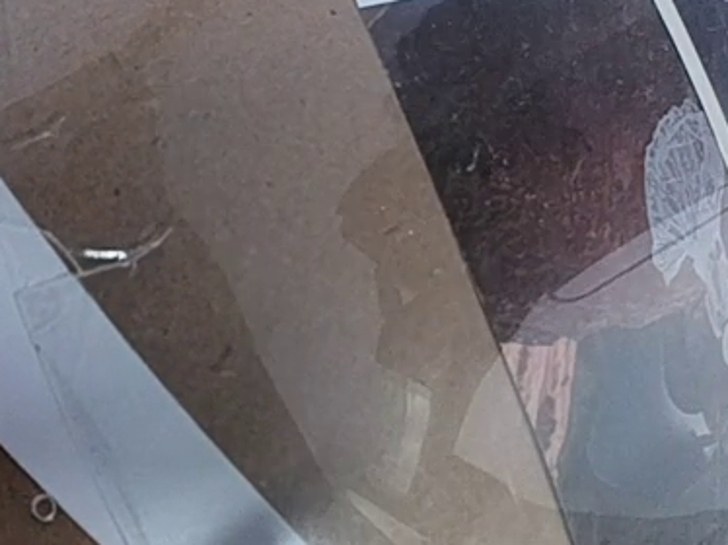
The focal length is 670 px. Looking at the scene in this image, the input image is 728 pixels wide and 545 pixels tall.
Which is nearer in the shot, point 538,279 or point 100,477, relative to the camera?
point 100,477

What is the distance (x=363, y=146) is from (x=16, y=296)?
0.074 meters

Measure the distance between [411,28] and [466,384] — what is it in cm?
8.3

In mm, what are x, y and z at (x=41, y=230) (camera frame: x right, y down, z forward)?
(-48, -6, 92)

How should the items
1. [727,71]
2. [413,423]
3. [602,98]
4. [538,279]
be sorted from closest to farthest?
[413,423] < [538,279] < [602,98] < [727,71]

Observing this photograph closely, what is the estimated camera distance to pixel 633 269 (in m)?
0.205

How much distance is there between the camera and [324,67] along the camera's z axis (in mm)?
130

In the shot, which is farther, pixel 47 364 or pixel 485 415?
pixel 485 415

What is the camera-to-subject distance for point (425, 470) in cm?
13.5

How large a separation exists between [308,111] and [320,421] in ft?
0.192

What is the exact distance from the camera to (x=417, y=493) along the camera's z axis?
0.435ft

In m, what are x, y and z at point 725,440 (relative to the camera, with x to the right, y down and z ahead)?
(0.153, 0.071, 0.249)

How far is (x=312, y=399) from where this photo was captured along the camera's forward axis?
119 millimetres

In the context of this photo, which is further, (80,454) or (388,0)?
(388,0)

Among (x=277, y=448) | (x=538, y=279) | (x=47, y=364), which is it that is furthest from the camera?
(x=538, y=279)

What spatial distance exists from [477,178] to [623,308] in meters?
0.075

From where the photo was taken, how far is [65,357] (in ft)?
0.302

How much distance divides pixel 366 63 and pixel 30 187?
3.01 inches

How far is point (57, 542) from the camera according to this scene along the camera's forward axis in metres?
0.088

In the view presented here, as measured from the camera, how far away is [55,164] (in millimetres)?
94

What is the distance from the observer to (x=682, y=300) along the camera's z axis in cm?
22.8

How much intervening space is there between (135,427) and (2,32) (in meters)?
0.066

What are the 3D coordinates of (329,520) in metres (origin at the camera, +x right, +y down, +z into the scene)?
(-0.006, 0.046, 0.118)
